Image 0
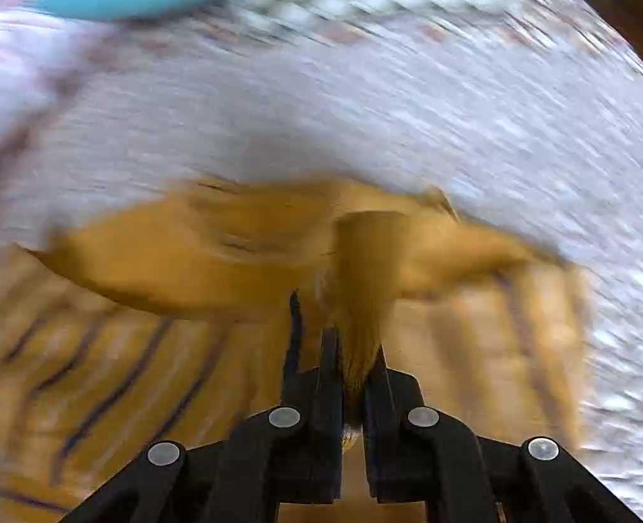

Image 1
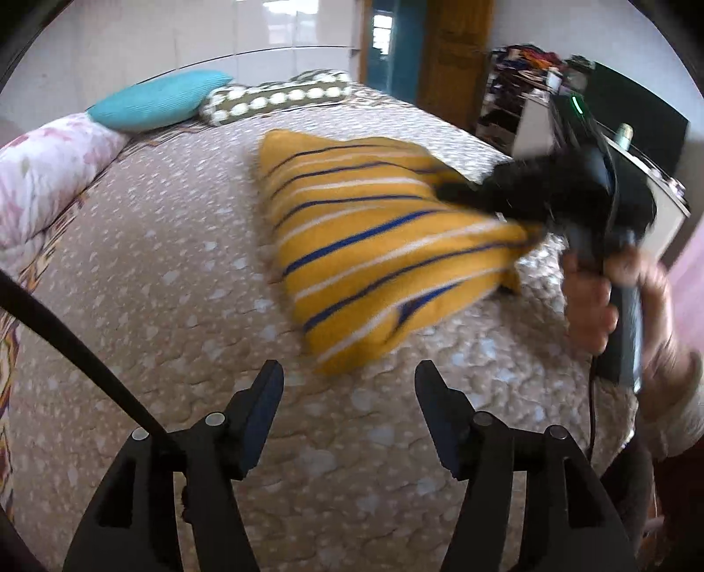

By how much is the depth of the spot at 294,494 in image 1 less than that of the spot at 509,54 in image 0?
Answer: 26.9 centimeters
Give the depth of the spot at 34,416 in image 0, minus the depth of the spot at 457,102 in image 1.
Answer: -186.8 centimeters
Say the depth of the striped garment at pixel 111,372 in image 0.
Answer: 20.6 centimeters
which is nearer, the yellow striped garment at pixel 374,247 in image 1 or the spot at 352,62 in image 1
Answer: The yellow striped garment at pixel 374,247 in image 1
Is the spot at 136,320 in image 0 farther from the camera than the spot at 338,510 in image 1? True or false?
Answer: True
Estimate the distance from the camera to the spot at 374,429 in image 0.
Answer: 8.0 centimeters
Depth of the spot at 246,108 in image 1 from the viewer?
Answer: 52.5 centimeters
